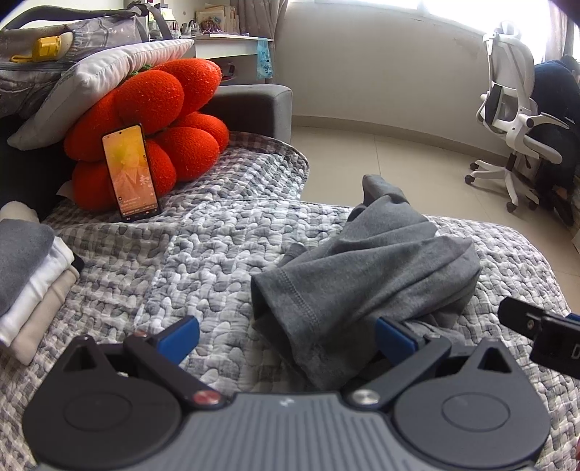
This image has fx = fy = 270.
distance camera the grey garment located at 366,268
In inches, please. approx. 7.7 inches
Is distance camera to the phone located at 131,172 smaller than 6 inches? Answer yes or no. no
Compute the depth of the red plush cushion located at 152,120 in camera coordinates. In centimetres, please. approx. 36.7 centimetres
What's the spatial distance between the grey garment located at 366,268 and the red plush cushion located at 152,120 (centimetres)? approx. 40.2 centimetres
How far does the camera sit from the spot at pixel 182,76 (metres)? approx. 0.376 metres
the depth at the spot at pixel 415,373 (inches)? approx. 2.7 inches
